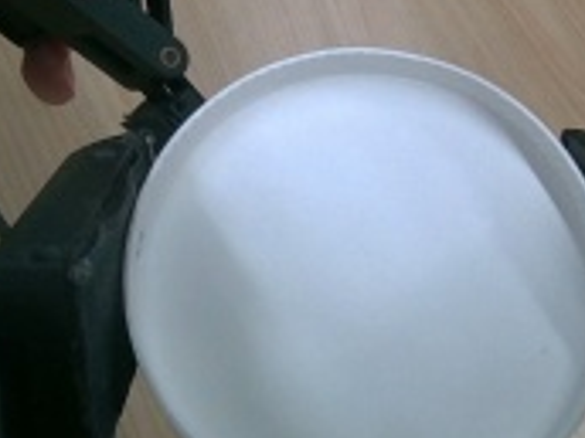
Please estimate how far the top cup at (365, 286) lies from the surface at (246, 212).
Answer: Approximately 16 millimetres
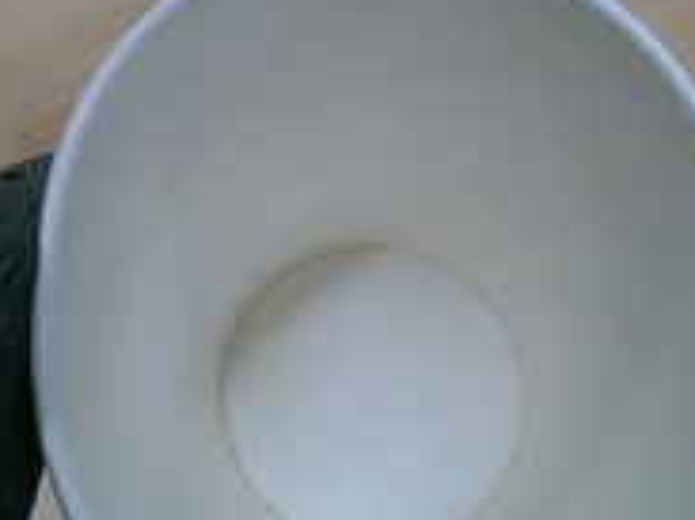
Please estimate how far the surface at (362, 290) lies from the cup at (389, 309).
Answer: Approximately 6 millimetres
